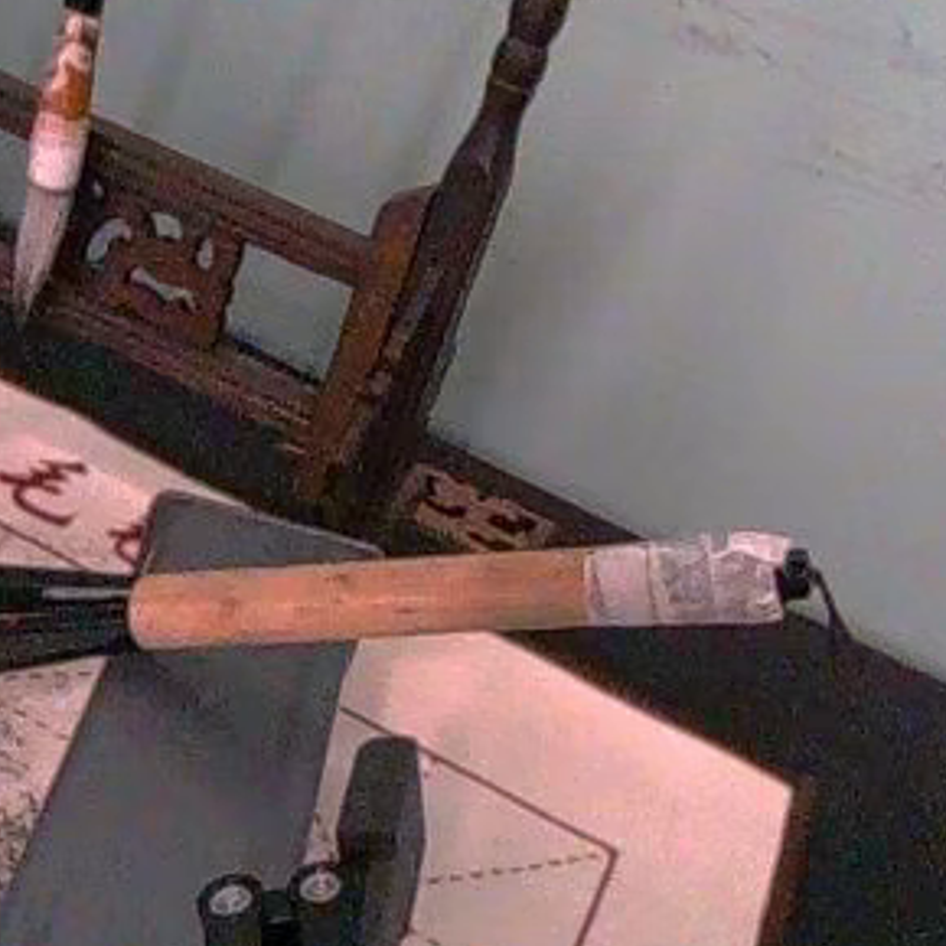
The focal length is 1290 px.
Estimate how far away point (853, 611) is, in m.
0.444
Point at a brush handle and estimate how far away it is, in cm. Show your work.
Pixel: (716, 579)
Endpoints: (128, 612), (776, 576)
Span in the image = sqrt((776 - 128)^2 + (612 - 576)^2) = 649 px
True span: about 11.1 cm
Depth = focal length * true span / span in the image = 1290 * 11.1 / 649 = 22.1 cm
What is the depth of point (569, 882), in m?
0.304
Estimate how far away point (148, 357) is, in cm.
33.6
